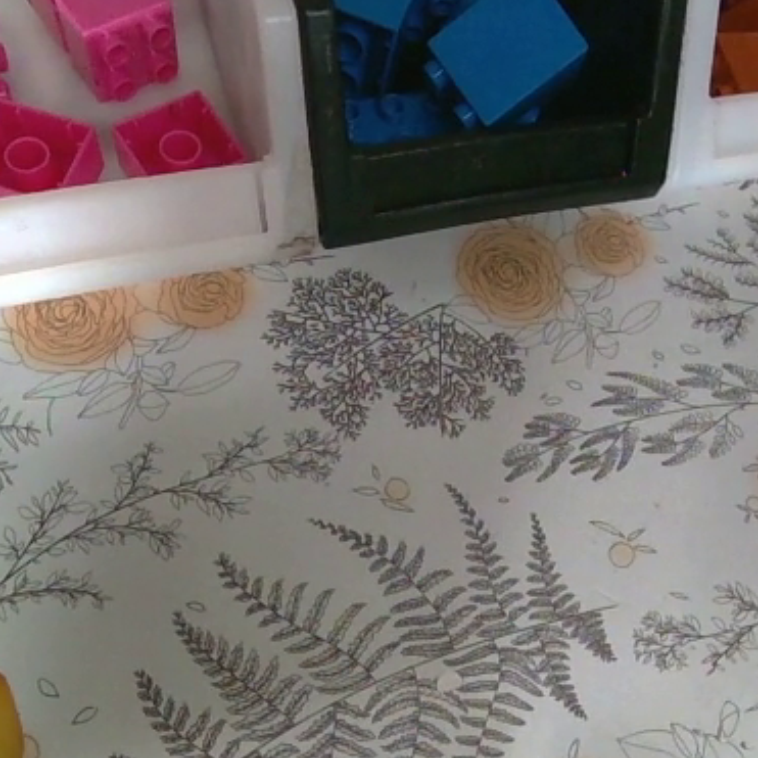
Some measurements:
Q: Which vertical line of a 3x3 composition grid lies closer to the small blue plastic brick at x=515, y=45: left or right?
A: right
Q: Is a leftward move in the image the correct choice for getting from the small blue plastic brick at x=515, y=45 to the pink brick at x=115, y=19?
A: yes
